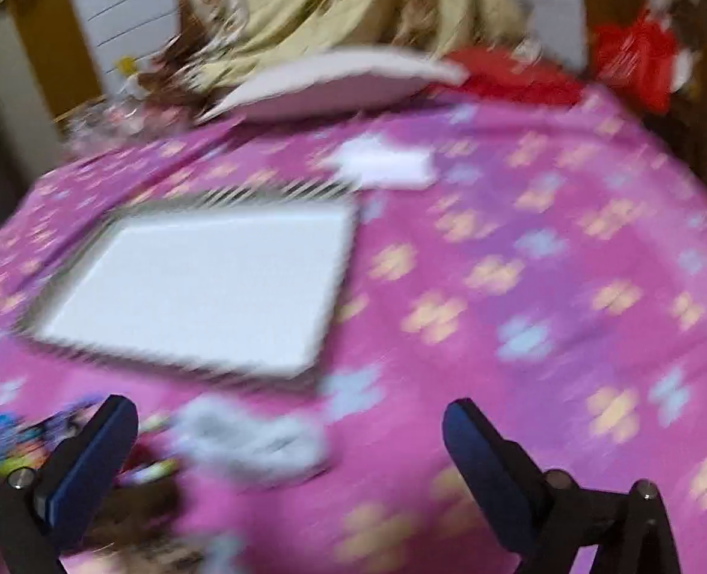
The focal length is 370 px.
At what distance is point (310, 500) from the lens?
0.182 metres

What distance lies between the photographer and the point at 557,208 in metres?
0.362

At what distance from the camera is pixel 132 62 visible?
3.117 feet

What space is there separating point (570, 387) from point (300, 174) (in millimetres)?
408

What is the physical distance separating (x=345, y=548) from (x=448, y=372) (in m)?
0.126

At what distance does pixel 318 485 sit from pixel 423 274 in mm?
186

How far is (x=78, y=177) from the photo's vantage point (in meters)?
0.678

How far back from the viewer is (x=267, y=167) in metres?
0.508

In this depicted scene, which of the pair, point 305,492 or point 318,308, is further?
point 318,308

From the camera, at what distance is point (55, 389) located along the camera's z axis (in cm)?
24.4

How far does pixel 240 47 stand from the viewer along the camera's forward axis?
853mm

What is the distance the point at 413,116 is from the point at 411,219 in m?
0.279

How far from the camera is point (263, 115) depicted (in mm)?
568

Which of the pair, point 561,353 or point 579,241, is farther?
point 579,241

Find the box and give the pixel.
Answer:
(64,339)

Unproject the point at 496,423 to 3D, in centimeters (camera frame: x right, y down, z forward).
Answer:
(9.0, 8.1, 20.1)

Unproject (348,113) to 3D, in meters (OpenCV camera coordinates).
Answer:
(0.002, -0.314, 0.621)

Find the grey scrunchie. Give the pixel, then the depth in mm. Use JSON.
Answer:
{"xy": [244, 439], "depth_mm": 170}

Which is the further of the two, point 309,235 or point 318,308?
point 309,235
